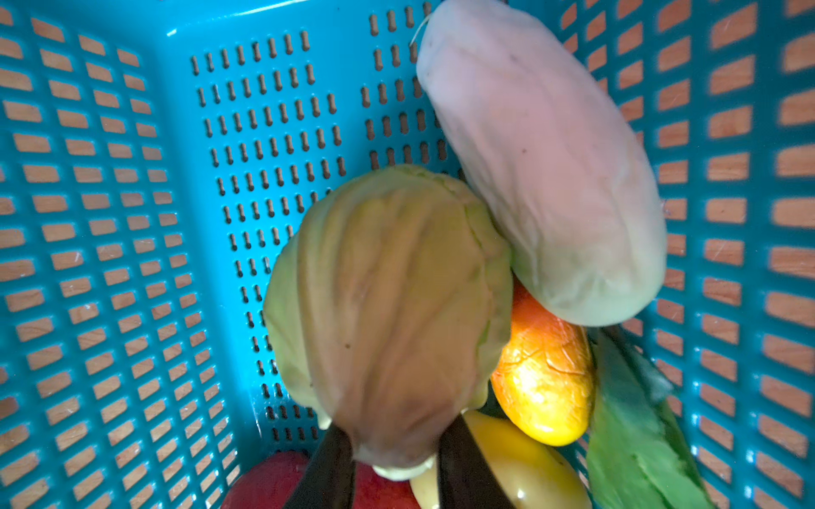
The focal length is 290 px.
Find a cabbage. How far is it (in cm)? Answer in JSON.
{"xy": [389, 304], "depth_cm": 7.4}
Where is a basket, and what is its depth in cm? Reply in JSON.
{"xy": [188, 117], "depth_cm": 16.0}
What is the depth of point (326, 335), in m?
0.076
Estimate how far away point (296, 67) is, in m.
0.150
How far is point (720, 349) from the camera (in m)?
0.082
